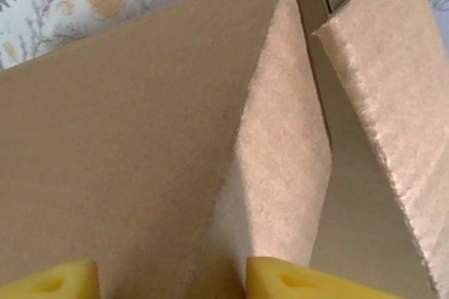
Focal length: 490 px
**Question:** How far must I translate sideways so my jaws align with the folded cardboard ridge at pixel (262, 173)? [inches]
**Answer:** About 0.8 in right, I think.

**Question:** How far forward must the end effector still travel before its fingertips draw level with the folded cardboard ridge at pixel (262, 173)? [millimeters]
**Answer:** 22 mm ahead.

